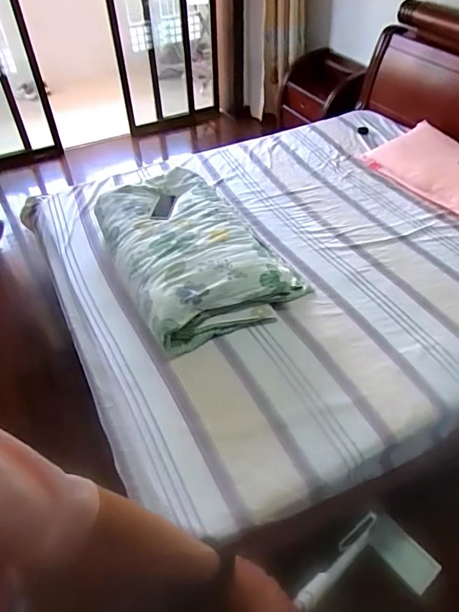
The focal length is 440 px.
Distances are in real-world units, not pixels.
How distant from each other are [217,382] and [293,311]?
14.79 inches

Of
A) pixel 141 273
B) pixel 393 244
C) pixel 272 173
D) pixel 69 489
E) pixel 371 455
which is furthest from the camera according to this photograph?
pixel 272 173

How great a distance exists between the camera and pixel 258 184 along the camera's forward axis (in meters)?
2.047

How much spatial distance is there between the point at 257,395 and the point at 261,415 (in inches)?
2.41

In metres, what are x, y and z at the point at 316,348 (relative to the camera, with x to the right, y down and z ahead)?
(0.275, 0.135, 1.399)

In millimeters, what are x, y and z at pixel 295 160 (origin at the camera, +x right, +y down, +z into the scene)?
(326, -716, 2186)

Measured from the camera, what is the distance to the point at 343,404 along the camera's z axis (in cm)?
126.0

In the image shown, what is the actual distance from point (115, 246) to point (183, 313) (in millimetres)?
467

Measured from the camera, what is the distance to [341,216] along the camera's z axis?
1857mm

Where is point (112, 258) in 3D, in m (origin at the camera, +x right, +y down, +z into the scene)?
(-0.424, -0.172, 1.612)

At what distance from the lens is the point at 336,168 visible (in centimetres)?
212.0

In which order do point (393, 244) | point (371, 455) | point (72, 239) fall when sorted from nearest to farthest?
point (371, 455), point (393, 244), point (72, 239)

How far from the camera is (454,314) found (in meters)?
1.529

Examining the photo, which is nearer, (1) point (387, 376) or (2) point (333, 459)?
(2) point (333, 459)

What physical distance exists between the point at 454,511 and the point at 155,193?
6.561 ft

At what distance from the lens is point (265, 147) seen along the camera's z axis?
7.539 feet

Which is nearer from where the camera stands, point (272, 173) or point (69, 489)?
point (69, 489)

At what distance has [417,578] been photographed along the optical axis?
125.5 centimetres

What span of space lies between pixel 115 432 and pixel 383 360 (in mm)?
830

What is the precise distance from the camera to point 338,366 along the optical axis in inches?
53.29

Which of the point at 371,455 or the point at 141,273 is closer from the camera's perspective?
the point at 371,455

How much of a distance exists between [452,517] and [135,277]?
1.852 meters

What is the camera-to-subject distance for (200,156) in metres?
2.282
